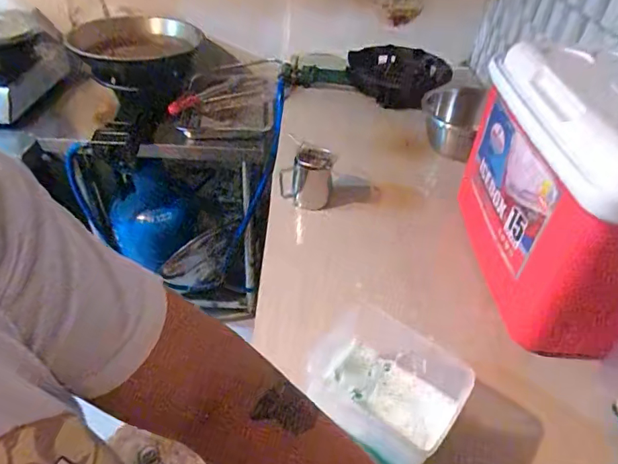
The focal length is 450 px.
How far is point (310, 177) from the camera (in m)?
0.815
